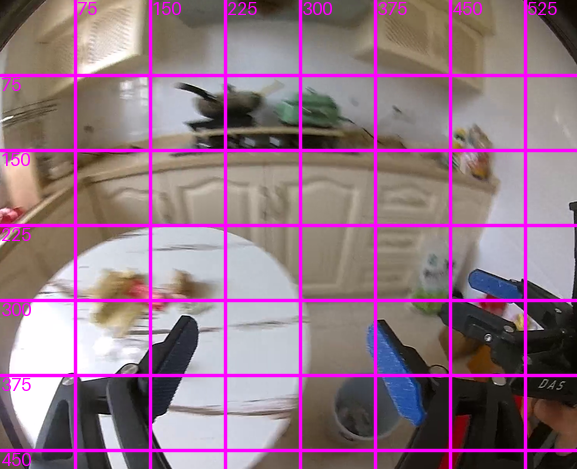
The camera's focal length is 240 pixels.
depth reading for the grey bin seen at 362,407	71.8cm
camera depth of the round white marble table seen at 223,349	27.0cm
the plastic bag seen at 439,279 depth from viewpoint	106.7cm
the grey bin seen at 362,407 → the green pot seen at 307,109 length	114.4cm
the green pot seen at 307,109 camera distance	82.8cm
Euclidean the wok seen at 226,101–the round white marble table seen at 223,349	89.9cm
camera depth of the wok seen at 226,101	84.0cm
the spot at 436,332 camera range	109.4cm
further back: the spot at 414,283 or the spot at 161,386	The spot at 414,283
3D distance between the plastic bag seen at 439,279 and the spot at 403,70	125.4cm
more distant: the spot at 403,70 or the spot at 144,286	The spot at 403,70
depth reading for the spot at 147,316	30.2cm
